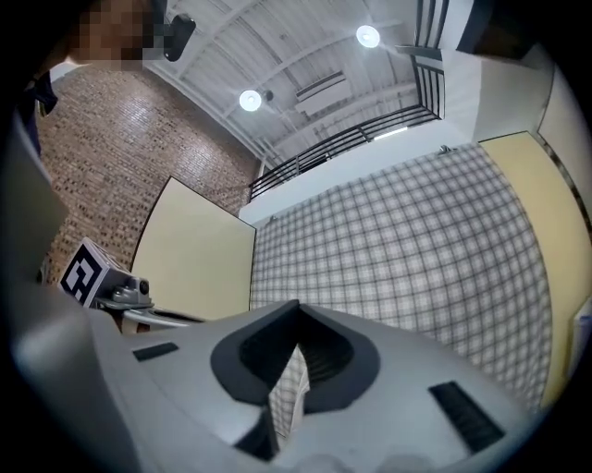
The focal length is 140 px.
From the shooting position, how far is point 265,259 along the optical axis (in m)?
1.10

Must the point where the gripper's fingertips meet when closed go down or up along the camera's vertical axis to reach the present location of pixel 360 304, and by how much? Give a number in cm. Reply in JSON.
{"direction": "down", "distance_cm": 26.0}

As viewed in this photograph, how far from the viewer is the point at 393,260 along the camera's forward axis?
1.779 ft

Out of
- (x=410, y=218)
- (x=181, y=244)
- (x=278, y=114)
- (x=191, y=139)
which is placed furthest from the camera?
(x=278, y=114)

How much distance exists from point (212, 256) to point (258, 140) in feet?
12.46

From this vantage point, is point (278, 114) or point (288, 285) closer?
point (288, 285)

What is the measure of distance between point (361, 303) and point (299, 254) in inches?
18.29

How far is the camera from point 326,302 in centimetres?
66.0

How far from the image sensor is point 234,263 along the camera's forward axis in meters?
1.05

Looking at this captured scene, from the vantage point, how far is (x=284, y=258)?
3.163 feet

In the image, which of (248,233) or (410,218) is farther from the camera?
(248,233)

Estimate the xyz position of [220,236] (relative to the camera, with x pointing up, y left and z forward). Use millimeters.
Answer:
(-9, 589, 989)

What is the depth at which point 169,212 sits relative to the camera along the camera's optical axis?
2.245 ft

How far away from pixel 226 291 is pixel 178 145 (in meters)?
2.83

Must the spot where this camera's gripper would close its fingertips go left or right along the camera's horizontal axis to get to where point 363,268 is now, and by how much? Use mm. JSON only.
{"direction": "right", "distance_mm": 317}

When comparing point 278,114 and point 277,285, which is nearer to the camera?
point 277,285

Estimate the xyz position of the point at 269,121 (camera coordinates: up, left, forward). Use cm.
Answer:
(294.9, 72.5, 299.6)

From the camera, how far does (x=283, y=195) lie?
2.10 meters

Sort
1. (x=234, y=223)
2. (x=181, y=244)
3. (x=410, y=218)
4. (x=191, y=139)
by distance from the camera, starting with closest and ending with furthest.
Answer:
(x=410, y=218) → (x=181, y=244) → (x=234, y=223) → (x=191, y=139)

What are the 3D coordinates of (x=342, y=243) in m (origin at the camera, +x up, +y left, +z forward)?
(-0.045, -0.238, 0.716)

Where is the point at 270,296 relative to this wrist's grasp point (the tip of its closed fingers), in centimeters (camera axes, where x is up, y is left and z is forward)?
(-38.5, 18.6, 83.2)

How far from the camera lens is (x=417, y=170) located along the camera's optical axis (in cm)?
59.9

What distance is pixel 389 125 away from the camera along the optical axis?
1690mm

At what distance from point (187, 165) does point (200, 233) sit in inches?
84.11

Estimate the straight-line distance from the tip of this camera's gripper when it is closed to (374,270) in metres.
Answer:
0.60

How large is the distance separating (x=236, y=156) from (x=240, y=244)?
9.889ft

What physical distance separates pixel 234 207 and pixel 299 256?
2.41 meters
